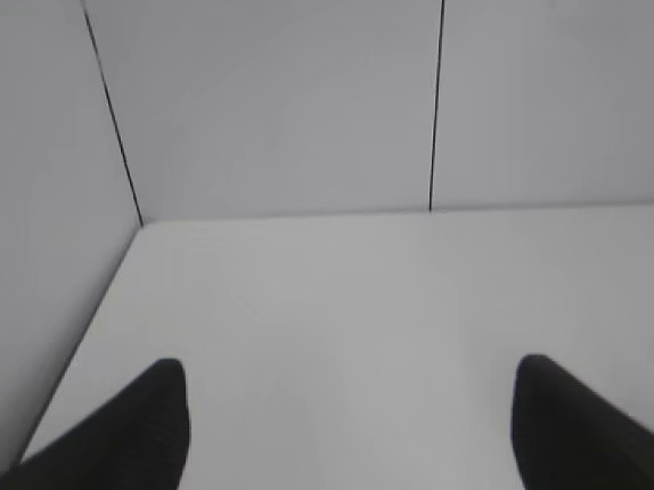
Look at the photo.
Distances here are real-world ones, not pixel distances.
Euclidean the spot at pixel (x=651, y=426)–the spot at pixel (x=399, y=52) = 47.2 cm
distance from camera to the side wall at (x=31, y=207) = 55.0 cm
